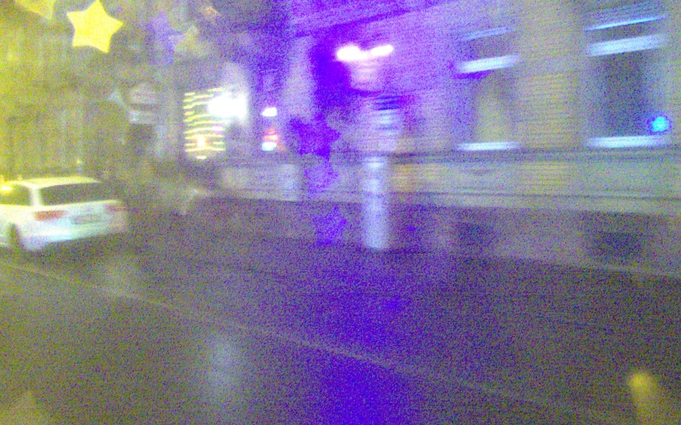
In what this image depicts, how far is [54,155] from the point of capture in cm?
2157

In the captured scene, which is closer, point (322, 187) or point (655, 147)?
point (655, 147)

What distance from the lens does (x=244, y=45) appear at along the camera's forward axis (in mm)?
12141

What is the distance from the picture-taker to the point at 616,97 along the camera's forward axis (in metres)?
8.61

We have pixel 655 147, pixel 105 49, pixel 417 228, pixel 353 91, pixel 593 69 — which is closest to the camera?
pixel 655 147

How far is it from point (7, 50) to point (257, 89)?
678 inches

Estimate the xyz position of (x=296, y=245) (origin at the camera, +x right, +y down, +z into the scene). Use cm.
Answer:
(-87, 63, 1195)

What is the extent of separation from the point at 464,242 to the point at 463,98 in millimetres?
2437

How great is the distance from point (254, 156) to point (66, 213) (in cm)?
451

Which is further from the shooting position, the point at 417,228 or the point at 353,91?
the point at 353,91

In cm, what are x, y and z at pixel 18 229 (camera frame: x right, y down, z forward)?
(-571, 27, 1070)

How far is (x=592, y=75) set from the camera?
8.47 meters

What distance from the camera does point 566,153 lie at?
8.49 metres

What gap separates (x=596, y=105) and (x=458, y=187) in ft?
8.43

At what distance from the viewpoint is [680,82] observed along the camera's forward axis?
7.47 metres

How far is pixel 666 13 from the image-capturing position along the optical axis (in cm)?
754

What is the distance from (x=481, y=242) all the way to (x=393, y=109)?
106 inches

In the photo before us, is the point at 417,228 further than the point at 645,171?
Yes

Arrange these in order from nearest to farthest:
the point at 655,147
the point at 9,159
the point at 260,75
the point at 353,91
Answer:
1. the point at 655,147
2. the point at 353,91
3. the point at 260,75
4. the point at 9,159

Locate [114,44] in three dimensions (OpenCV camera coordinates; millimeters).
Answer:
(-6670, -4839, 17201)

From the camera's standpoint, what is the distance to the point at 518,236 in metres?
9.00

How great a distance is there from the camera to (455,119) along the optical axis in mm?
9968

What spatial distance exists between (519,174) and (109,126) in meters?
14.6
